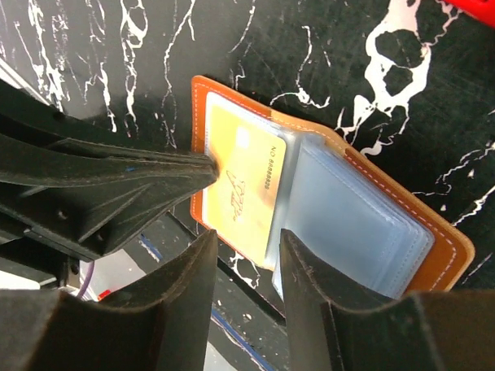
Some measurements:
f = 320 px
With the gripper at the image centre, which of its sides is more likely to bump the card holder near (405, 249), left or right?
right
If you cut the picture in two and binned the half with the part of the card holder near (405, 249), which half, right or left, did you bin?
right
